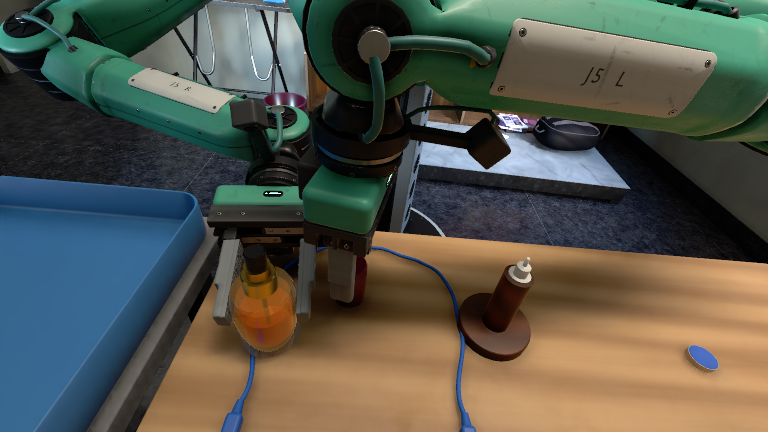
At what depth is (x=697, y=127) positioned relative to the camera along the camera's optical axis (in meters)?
0.23

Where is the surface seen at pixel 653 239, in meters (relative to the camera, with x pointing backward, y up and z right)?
(-1.759, -0.122, 1.403)

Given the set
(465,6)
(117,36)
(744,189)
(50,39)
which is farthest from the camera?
(744,189)

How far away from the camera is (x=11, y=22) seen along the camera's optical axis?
0.43 m

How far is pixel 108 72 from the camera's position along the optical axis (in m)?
0.41

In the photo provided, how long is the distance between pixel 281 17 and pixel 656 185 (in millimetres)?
2725

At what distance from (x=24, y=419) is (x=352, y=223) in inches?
11.10

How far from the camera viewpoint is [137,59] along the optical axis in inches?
97.59

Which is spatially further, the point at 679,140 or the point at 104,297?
the point at 679,140

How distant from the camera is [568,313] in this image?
371mm

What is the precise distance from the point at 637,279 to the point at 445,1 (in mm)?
424

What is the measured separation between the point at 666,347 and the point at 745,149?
2237mm

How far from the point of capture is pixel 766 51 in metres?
0.20

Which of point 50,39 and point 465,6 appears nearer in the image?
point 465,6

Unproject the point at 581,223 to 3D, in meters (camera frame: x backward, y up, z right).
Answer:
(-1.805, -0.040, 1.055)

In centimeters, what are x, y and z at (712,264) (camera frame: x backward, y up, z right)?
(-45.7, -6.6, 44.4)

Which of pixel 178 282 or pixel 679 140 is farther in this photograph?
pixel 679 140

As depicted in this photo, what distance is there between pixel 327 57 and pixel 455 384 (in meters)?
0.28

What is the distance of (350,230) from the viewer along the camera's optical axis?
22.5 cm

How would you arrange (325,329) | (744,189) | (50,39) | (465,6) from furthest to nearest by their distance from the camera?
1. (744,189)
2. (50,39)
3. (325,329)
4. (465,6)

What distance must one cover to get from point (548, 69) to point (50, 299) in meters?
0.46

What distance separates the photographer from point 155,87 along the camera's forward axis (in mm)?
402

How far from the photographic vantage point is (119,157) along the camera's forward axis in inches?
73.18
